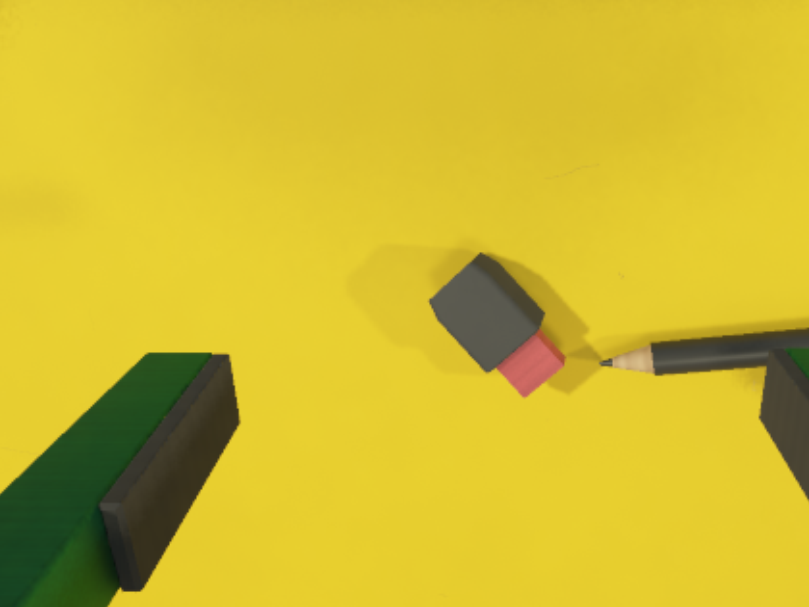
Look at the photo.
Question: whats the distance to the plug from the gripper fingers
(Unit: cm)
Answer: About 9.5 centimeters

